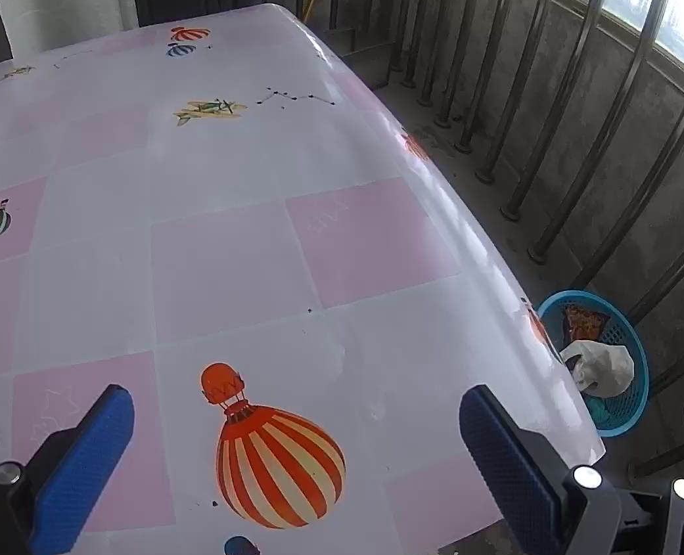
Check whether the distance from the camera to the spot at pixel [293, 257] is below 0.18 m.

No

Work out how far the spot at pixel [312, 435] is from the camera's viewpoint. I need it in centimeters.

Maybe 18.7 cm.

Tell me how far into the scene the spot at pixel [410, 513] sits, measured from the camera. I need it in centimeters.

Maybe 16.8 cm.

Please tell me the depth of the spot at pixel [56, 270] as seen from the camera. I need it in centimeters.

The camera is 22.5 cm from the spot at pixel [56, 270].

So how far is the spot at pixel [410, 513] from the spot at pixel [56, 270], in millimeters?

About 263 mm apart.

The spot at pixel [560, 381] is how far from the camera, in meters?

Roughly 0.221 m.

